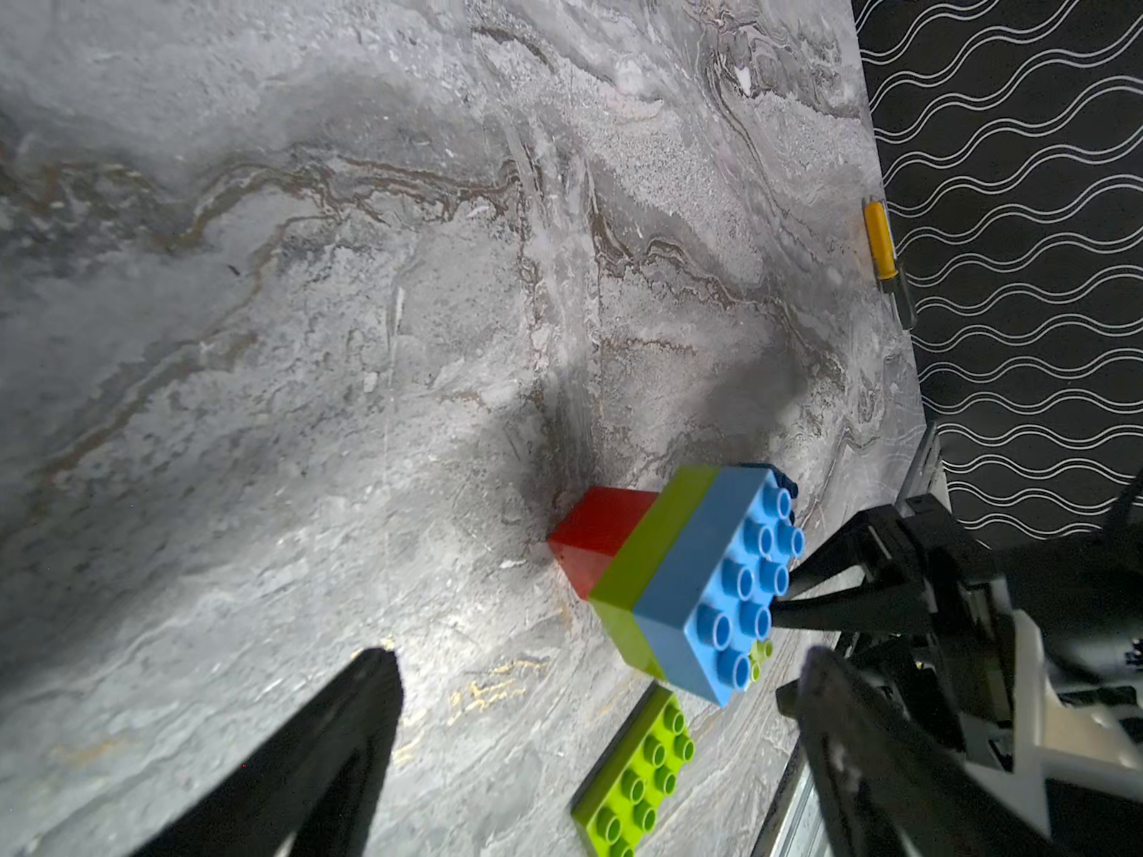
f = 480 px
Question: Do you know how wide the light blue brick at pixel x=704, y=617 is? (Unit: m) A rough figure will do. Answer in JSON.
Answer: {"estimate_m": 0.04}

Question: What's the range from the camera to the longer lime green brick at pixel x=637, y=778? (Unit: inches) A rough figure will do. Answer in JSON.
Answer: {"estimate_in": 8}

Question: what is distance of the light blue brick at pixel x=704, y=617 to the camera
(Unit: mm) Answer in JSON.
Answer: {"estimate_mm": 133}

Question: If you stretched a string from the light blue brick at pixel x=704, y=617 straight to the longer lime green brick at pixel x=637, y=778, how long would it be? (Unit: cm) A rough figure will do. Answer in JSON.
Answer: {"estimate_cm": 12}

